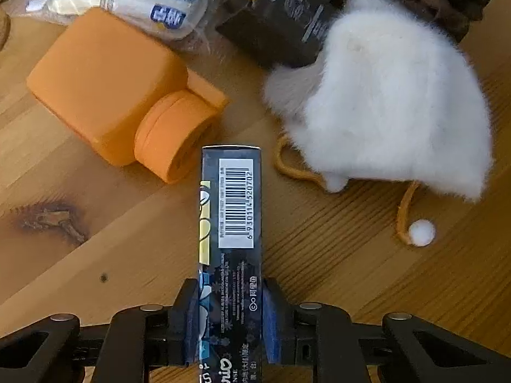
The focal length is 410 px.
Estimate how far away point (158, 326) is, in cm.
10.7
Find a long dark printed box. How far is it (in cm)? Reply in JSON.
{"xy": [230, 246], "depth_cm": 13.8}
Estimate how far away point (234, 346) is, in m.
0.132
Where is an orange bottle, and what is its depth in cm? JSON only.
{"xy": [121, 90], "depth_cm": 14.6}
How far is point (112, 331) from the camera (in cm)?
9.1
